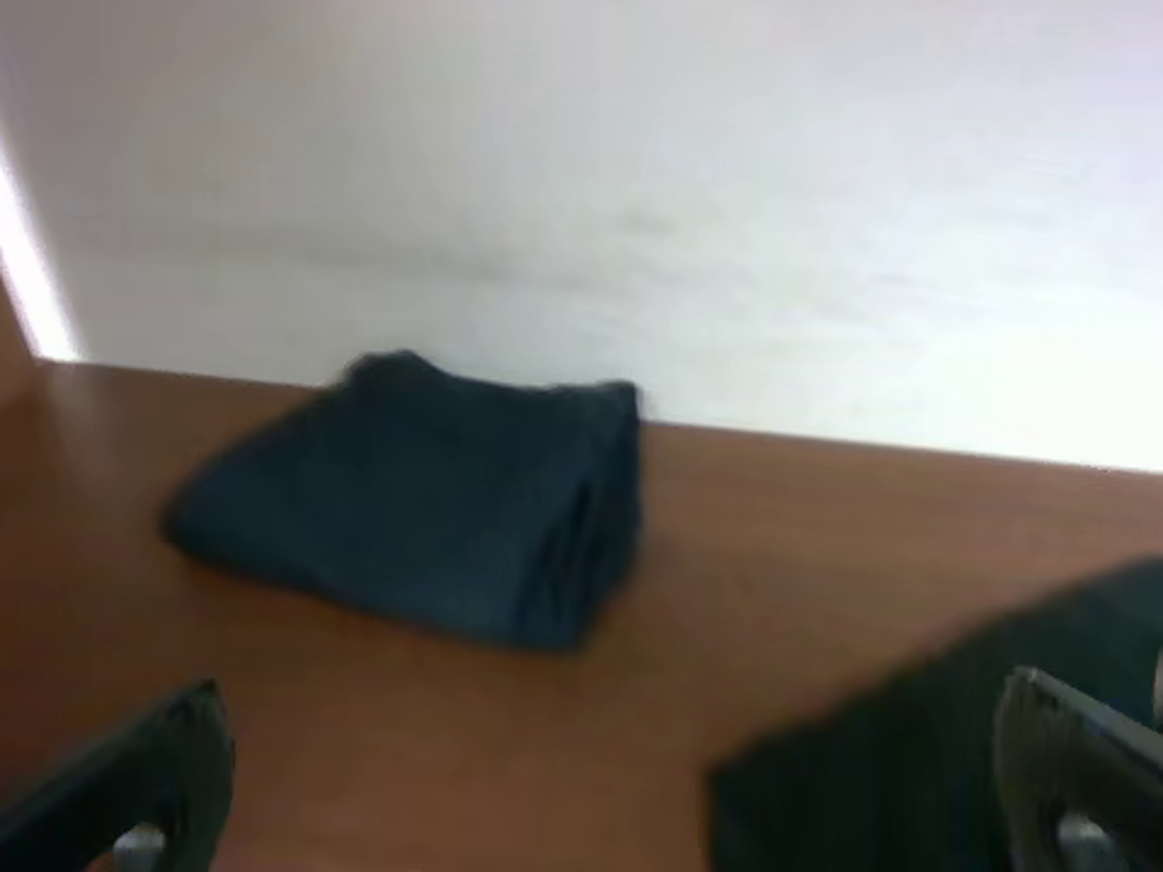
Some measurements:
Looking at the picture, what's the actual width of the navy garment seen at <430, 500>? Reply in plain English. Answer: The span of the navy garment seen at <430, 500> from edge to edge is 27.8 centimeters.
